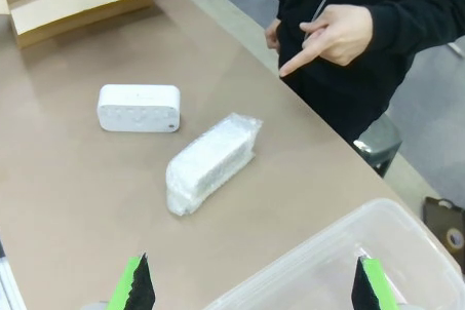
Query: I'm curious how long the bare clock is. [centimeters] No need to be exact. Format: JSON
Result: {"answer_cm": 14}
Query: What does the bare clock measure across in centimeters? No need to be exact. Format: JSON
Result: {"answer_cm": 8}
